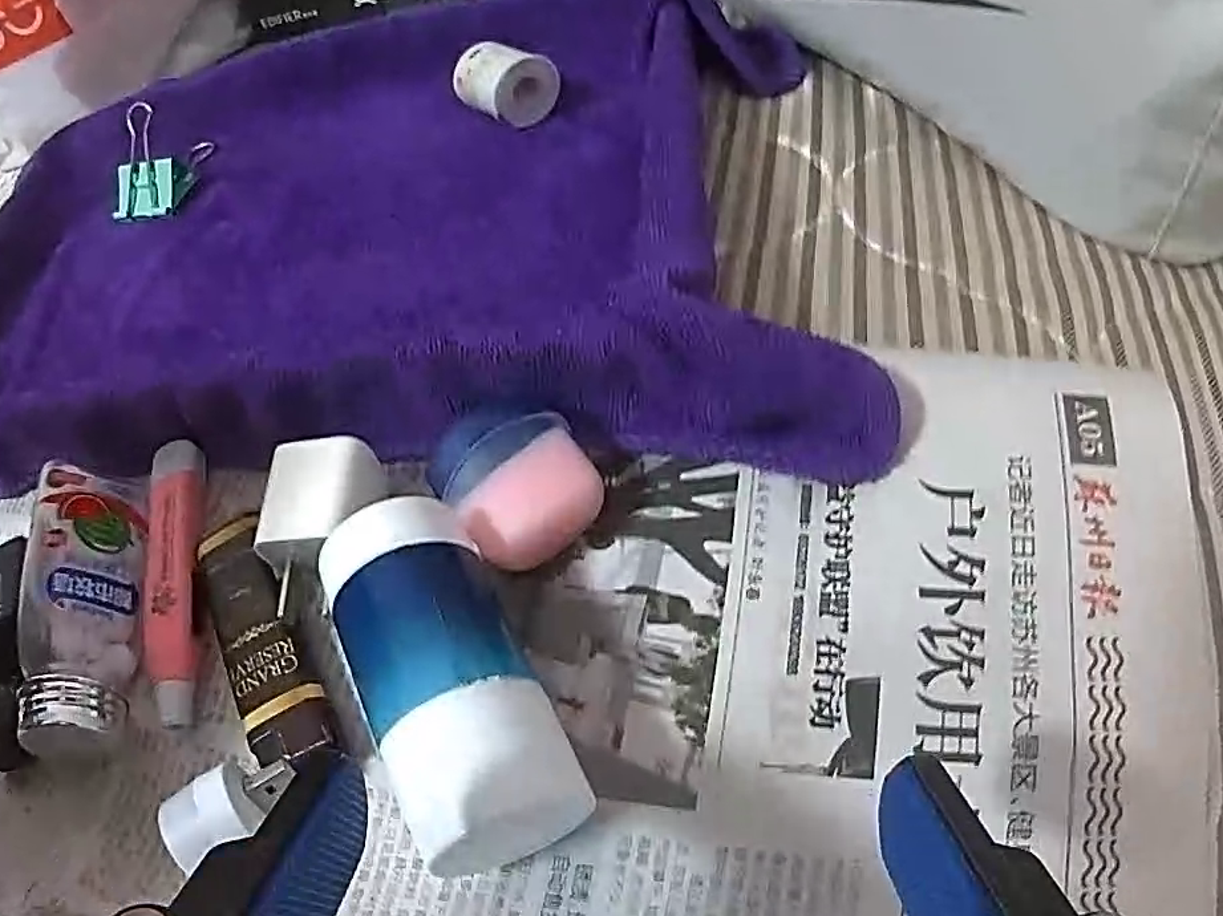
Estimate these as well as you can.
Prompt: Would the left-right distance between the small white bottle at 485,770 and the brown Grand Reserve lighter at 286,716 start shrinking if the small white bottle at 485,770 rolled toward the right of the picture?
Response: no

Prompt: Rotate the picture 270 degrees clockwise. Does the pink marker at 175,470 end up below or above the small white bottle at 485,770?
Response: below

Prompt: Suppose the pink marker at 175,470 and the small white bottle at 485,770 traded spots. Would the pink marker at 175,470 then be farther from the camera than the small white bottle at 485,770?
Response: no

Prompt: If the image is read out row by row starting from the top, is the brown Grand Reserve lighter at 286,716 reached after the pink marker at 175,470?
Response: yes

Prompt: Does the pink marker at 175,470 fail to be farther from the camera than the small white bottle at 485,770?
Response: no

